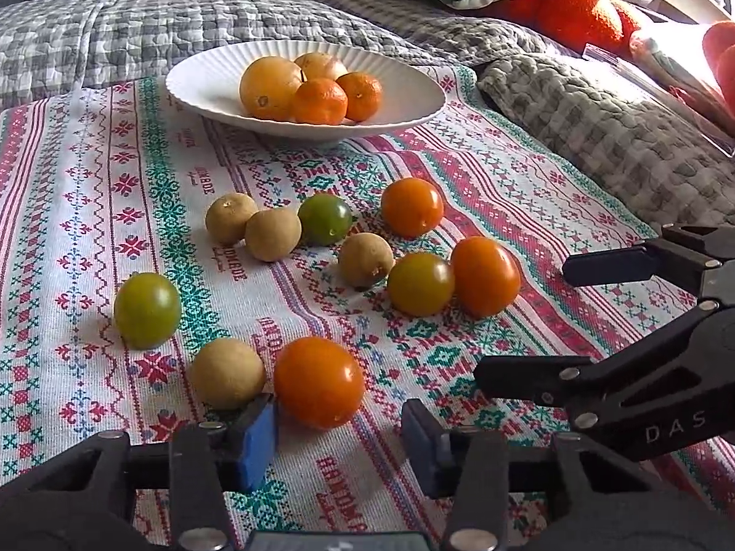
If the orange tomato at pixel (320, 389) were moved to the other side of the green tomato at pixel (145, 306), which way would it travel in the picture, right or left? left
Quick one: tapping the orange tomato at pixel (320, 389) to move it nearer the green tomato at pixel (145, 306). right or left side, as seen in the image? right
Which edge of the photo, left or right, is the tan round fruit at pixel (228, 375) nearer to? left
